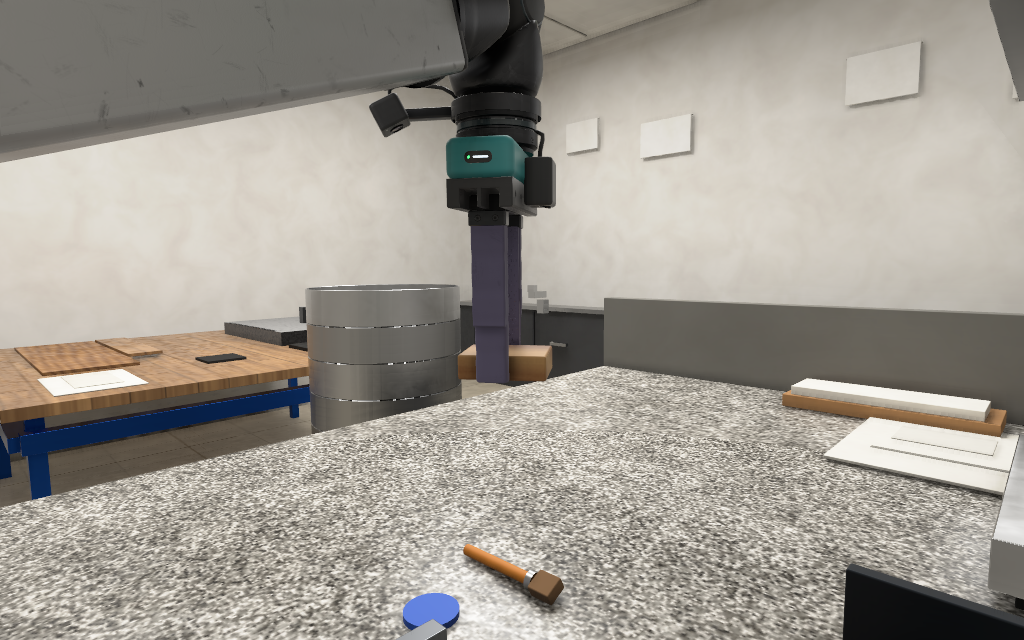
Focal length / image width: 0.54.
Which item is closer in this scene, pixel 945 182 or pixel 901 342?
pixel 901 342

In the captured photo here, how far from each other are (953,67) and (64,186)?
599.0 cm

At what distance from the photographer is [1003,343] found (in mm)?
1448

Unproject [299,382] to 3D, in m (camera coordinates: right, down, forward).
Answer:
(-2.004, 0.590, 5.346)

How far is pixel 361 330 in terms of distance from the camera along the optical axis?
2.051 meters

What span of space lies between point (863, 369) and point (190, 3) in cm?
188.2

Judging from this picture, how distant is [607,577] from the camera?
0.764 m

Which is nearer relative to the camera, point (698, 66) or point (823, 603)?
point (823, 603)

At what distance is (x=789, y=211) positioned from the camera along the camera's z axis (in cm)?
429.7

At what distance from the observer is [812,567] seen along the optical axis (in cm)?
78.3

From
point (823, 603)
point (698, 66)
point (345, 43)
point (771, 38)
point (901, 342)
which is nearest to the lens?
point (345, 43)

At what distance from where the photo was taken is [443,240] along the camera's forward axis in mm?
6474

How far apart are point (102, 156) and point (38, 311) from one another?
119.6 centimetres

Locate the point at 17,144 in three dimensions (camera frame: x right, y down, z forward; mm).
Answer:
(-149, -53, 171)

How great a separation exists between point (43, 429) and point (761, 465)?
2.555 meters

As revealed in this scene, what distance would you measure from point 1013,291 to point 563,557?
4001 mm

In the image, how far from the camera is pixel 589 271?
5.639 metres

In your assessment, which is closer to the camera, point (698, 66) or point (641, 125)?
point (698, 66)

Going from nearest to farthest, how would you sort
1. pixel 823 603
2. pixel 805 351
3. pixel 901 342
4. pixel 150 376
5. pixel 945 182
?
pixel 823 603 → pixel 901 342 → pixel 805 351 → pixel 150 376 → pixel 945 182

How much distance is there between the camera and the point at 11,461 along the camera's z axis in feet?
12.788

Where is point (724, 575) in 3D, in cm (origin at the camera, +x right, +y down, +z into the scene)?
(28.7, 34.5, 76.6)

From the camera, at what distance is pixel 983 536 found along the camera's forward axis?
0.866m

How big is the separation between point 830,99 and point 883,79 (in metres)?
0.337
